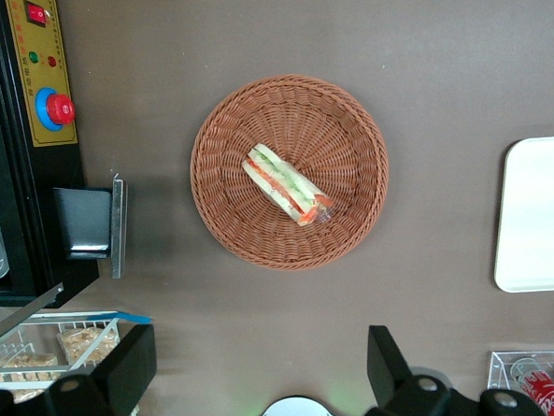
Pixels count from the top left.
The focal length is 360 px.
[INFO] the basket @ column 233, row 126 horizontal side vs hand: Left.
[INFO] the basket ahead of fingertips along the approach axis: 16.4 in.
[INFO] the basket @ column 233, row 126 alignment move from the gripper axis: 2.9 in left and 4.7 in up.
